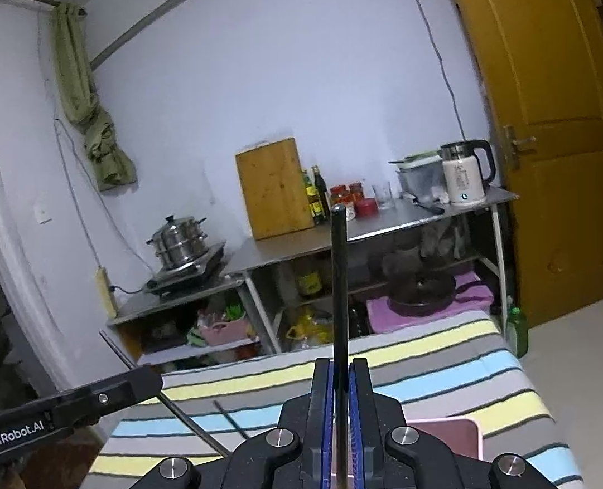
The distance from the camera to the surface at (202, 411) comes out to 0.6 m.
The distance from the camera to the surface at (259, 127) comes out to 1.6 m.
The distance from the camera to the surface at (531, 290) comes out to 1.3 m.
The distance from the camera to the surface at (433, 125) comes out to 1.5 m.
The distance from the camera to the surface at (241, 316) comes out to 1.4 m.
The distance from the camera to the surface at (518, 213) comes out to 1.2 m.
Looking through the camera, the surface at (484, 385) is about 0.4 m away.
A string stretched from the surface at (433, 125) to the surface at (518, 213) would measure 0.6 m.
